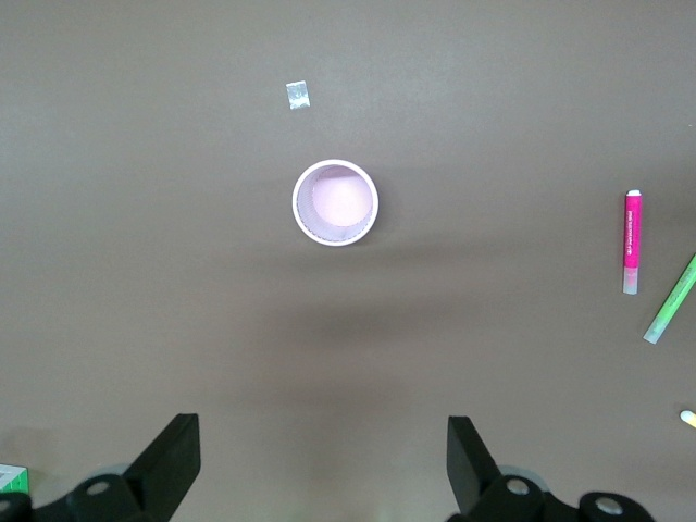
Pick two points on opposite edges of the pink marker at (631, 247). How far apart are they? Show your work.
Actual size ~ 13.3 cm
Opposite edges: (630, 294), (634, 190)
Apparent size = sqrt((634 - 630)**2 + (294 - 190)**2) = 104 px
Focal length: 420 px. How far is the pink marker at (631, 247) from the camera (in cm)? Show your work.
Distance = focal length * actual size / apparent size = 420 * 13.3 / 104 = 53.7 cm
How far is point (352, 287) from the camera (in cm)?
56.2
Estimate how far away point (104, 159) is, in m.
0.536
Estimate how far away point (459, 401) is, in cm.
59.4
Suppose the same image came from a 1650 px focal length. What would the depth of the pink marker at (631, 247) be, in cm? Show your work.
Distance = focal length * actual size / apparent size = 1650 * 13.3 / 104 = 211.0 cm
